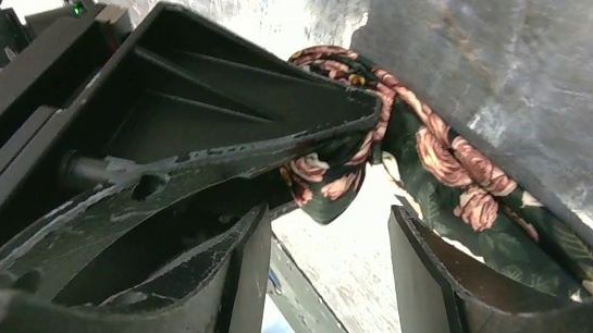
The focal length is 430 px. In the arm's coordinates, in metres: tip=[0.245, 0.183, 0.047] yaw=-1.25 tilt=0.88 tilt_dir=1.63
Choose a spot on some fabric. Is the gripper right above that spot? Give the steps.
Fabric: pixel (465, 197)
Where the gripper would land: (399, 173)
Offset right in the picture ≈ 0.030 m
Offset up in the picture ≈ 0.011 m (as if seen from straight overhead; perspective puts the point's pixel below the landing spot)
Picture right, in the arm's axes = (cos(yaw), sin(yaw)) = (cos(-1.25), sin(-1.25)) = (0.315, -0.949)
Picture up, in the arm's axes = (-sin(yaw), cos(yaw)) = (0.949, 0.315)
Move = offset right · picture right + offset up · picture up = 0.030 · (0.315, -0.949) + 0.011 · (0.949, 0.315) = (0.020, -0.025) m
New position = tip + move = (0.245, 0.183) + (0.020, -0.025) = (0.265, 0.158) m
Length of the move = √(0.020² + (-0.025)²) = 0.032 m
Lined up (within 0.02 m)? 0.032 ≥ 0.02, so no
